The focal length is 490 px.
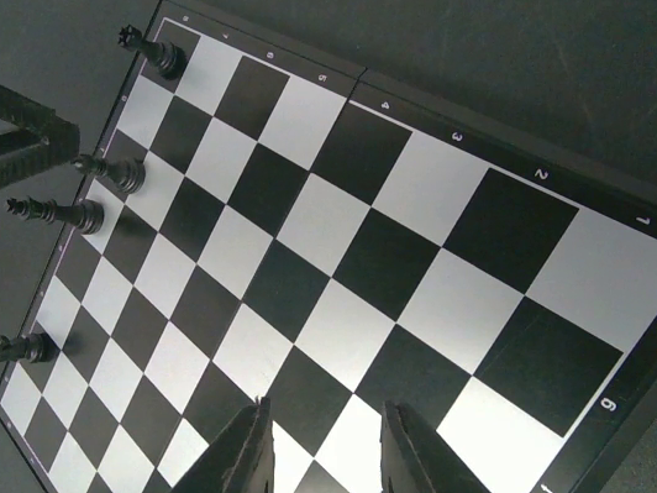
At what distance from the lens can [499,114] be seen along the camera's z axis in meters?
0.181

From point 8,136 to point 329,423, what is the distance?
0.190 meters

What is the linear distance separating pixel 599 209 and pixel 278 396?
13.3 centimetres

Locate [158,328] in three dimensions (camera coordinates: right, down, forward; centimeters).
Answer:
(-8.3, 4.0, 23.1)

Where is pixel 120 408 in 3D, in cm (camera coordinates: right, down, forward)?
(-10.6, 8.2, 23.9)

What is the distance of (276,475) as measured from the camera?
0.627 ft

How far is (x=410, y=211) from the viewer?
0.177 meters

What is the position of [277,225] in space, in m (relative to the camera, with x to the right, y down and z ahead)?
(-0.022, -0.009, 0.204)

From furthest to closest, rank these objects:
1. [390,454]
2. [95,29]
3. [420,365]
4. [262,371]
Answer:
[95,29] → [262,371] → [420,365] → [390,454]

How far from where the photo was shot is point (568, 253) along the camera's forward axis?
0.496ft

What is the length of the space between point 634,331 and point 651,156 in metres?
0.058

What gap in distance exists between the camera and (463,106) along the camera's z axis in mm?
188

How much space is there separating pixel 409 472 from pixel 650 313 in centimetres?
10.9

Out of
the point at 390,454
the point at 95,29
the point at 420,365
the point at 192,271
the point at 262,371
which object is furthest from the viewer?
the point at 95,29

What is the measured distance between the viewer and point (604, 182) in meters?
0.149

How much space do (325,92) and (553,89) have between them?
0.085 m

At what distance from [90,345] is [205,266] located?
0.092 meters

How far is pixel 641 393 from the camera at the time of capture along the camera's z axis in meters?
0.138

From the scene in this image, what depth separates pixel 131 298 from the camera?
24.3 centimetres

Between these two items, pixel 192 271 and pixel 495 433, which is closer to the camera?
pixel 495 433

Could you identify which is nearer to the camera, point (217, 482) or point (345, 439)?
point (217, 482)

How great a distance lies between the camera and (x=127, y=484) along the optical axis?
0.231 m
